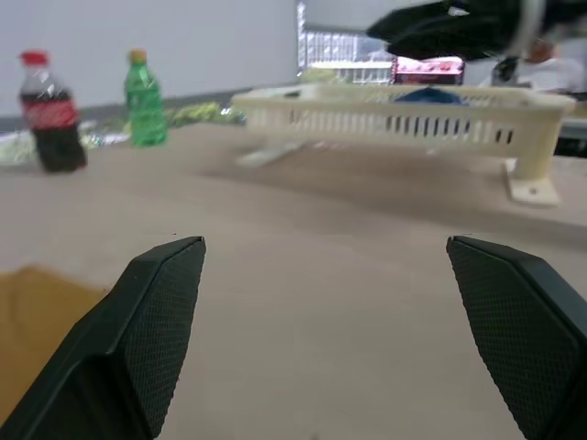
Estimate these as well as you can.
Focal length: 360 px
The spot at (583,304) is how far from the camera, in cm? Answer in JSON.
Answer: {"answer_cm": 6.2}
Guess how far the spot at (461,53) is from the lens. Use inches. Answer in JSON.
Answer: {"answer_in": 12.8}
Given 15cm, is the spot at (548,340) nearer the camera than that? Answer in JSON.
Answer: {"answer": true}
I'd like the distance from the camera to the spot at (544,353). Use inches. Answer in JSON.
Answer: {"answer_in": 2.5}
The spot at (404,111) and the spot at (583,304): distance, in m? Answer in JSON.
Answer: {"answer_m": 0.306}
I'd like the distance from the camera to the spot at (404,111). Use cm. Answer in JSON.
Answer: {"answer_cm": 33.9}
